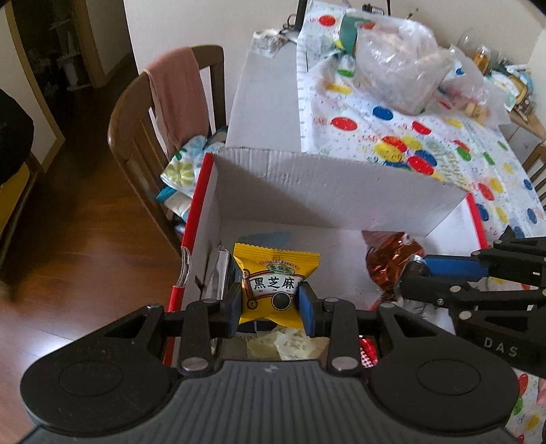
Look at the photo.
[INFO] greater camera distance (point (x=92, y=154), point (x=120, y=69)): point (x=120, y=69)
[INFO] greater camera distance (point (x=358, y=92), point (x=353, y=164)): point (x=358, y=92)
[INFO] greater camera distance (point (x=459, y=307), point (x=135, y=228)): point (x=135, y=228)
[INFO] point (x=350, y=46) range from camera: 54.0 centimeters
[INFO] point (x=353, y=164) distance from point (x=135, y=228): 110.1 centimeters
